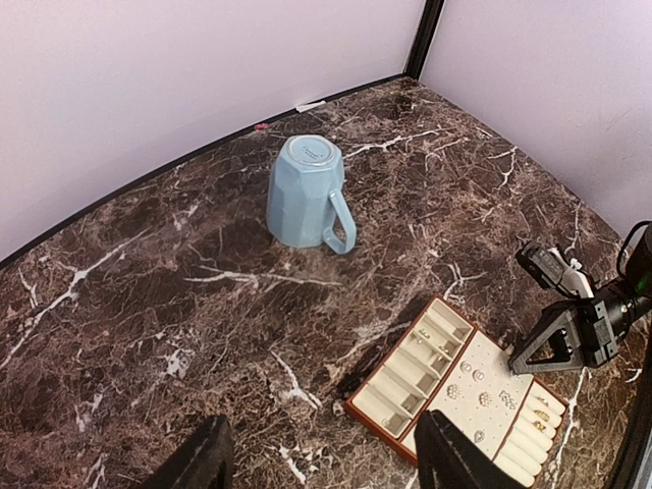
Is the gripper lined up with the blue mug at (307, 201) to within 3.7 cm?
Yep
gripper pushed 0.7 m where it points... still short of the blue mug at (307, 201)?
Nope
